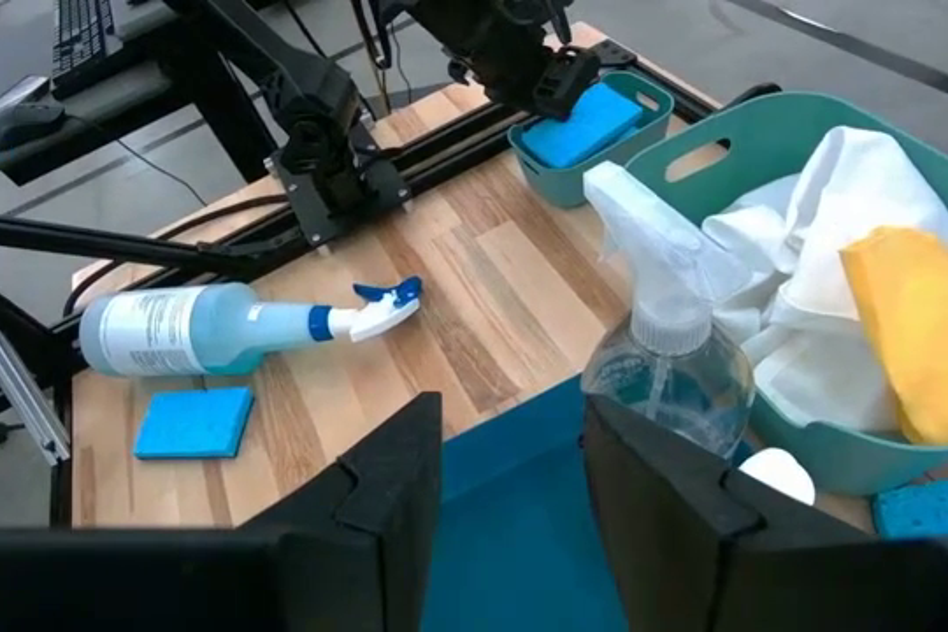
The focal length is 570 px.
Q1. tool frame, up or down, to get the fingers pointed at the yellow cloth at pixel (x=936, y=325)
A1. For pointing at the yellow cloth at pixel (x=936, y=325), the required vertical shift in gripper coordinates is down.

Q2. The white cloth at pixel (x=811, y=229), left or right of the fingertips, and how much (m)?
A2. Just about 0.230 metres right.

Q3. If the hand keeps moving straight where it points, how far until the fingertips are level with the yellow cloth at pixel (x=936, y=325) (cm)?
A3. 21.7 centimetres more.

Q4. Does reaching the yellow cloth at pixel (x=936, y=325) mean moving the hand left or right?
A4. It's right for the yellow cloth at pixel (x=936, y=325).

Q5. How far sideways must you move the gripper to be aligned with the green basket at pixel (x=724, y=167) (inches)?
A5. For the green basket at pixel (x=724, y=167): 8.1 inches right.

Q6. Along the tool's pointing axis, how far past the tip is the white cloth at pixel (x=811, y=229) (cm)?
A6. The white cloth at pixel (x=811, y=229): 28.9 centimetres.

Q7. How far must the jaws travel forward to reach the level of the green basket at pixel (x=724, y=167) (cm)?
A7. About 38.7 centimetres, forward only.

